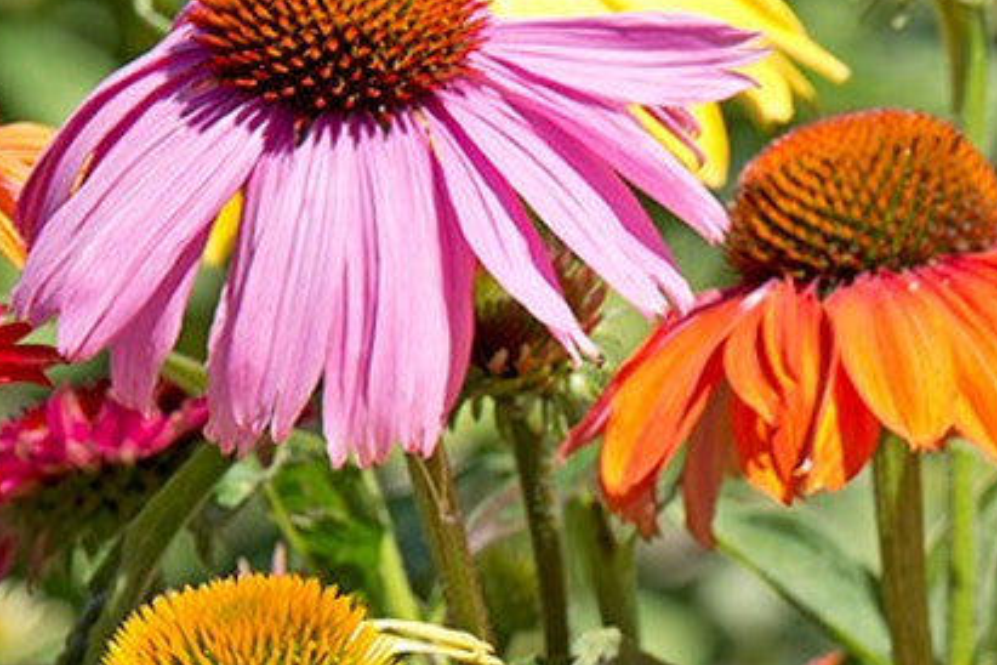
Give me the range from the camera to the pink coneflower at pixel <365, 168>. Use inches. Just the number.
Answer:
26.0
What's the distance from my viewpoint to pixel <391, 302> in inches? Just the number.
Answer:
25.5
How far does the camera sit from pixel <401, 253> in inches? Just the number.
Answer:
25.6
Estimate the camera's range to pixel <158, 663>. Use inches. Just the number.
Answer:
25.2
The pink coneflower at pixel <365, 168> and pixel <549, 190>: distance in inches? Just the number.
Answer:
0.8
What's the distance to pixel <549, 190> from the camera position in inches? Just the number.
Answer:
26.2
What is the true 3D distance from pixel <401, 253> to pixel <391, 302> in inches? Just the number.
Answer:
0.3
